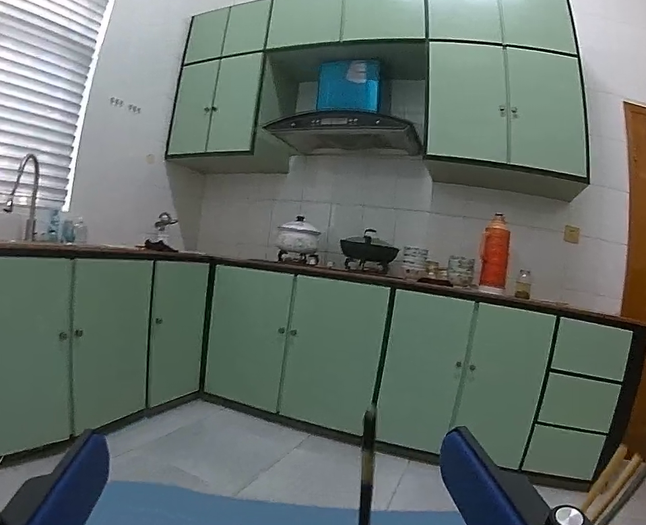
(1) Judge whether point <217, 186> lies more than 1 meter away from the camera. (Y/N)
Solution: Y
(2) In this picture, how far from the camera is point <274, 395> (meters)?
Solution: 1.94 meters
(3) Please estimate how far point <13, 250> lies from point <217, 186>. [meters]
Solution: 1.77 meters
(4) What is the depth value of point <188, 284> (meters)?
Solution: 1.93 meters
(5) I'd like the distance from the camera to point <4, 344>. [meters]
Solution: 1.01 meters
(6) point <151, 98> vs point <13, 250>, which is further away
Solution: point <151, 98>
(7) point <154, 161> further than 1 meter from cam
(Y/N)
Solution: Y
